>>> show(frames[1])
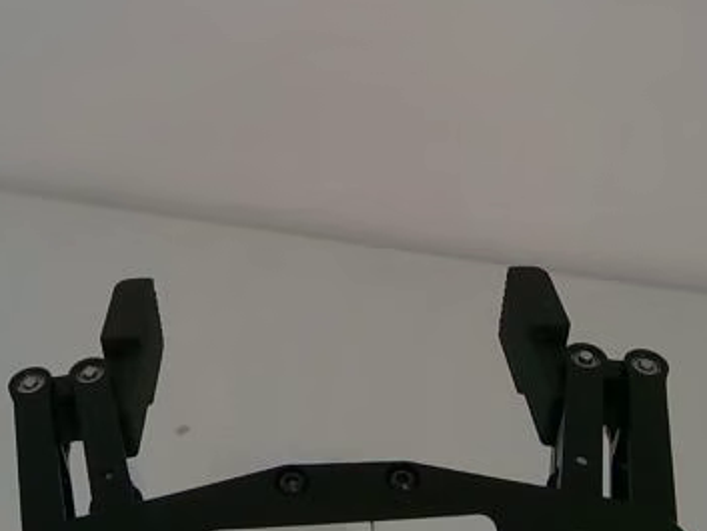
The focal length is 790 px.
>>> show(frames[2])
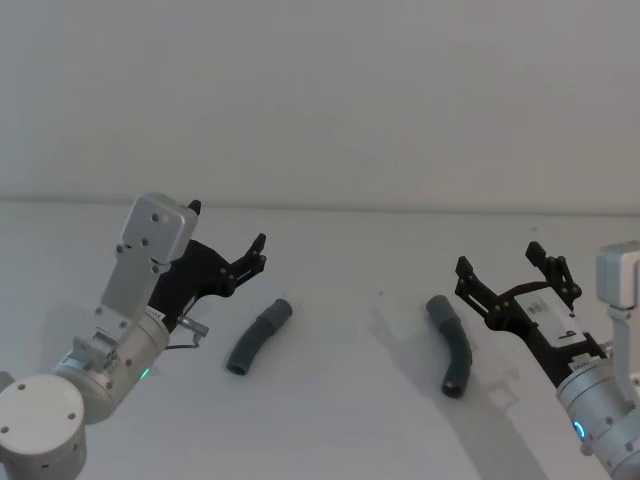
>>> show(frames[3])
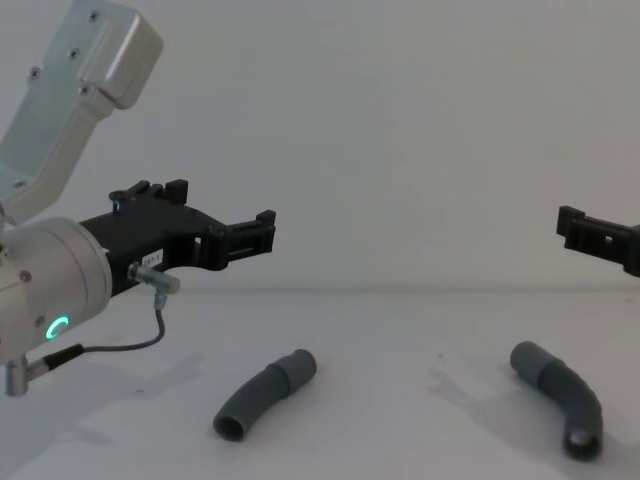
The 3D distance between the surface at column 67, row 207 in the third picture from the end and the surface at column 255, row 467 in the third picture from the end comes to 21.8 centimetres.
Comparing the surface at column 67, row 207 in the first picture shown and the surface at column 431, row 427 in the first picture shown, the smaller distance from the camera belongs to the surface at column 431, row 427 in the first picture shown.
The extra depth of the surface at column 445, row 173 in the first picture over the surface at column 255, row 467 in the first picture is 11.6 centimetres.
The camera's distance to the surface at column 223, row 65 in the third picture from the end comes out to 40.6 centimetres.
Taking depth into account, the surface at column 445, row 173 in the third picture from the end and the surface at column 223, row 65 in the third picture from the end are 13.1 centimetres apart.
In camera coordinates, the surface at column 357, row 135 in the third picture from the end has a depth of 41.8 centimetres.
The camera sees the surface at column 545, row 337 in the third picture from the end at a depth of 16.2 centimetres.
